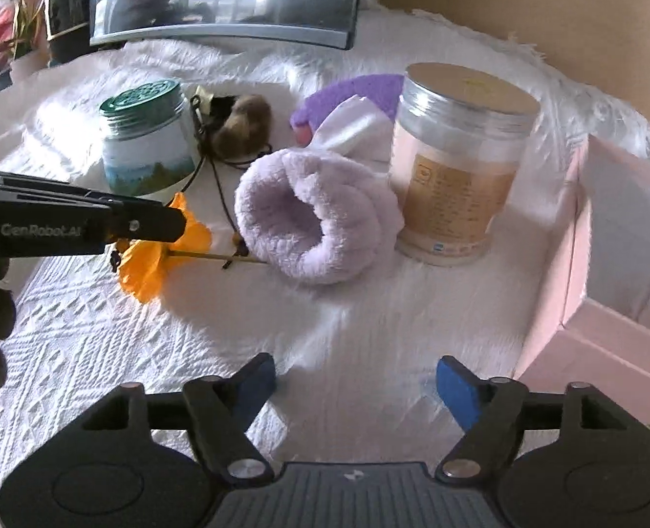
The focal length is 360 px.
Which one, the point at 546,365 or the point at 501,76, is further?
the point at 501,76

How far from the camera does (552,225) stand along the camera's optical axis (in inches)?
8.76

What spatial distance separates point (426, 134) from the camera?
15.8 centimetres

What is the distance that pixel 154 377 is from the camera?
15.2cm

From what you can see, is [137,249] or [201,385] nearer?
[201,385]

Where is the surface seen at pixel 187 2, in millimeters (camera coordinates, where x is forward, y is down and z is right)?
(366, -341, -189)

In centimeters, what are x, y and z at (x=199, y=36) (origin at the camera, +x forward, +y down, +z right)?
(41.0, -30.8, -17.8)

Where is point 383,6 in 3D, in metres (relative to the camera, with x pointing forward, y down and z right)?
(0.320, -0.278, 0.056)

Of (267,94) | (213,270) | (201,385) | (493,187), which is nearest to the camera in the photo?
(201,385)

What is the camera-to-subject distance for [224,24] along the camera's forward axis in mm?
348

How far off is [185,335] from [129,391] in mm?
90

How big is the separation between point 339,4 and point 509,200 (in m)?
0.21

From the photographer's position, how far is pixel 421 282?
188 millimetres

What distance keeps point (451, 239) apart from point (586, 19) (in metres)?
0.29

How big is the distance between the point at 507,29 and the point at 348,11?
0.17 metres

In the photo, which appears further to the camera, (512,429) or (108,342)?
(108,342)

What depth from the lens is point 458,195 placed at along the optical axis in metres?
0.17

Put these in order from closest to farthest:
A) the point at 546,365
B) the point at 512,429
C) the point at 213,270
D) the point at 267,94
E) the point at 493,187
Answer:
the point at 512,429
the point at 546,365
the point at 493,187
the point at 213,270
the point at 267,94

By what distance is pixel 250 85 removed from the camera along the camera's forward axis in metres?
0.35

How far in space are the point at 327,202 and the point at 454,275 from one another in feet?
0.28

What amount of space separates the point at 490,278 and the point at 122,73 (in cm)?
49.8

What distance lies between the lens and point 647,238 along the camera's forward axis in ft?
0.72

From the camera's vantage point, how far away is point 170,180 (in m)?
0.24
